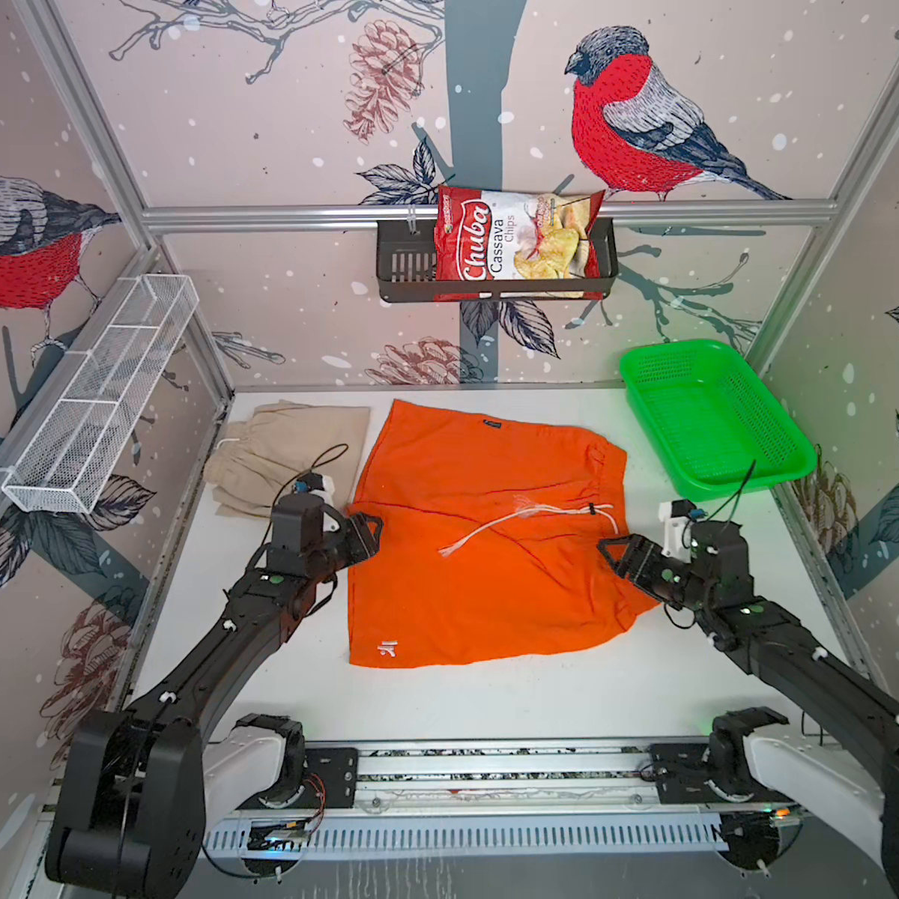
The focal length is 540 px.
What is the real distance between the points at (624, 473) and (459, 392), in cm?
42.5
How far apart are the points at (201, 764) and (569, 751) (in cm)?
54.3
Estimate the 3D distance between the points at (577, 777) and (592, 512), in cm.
41.7
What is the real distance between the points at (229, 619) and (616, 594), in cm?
60.5
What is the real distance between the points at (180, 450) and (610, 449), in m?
0.881
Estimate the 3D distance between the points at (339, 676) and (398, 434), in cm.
48.4
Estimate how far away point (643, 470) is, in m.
1.094
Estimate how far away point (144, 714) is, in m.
0.435
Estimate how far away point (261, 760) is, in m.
0.601
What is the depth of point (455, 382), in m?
1.266
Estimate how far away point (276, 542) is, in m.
0.664
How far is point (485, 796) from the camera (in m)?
0.734
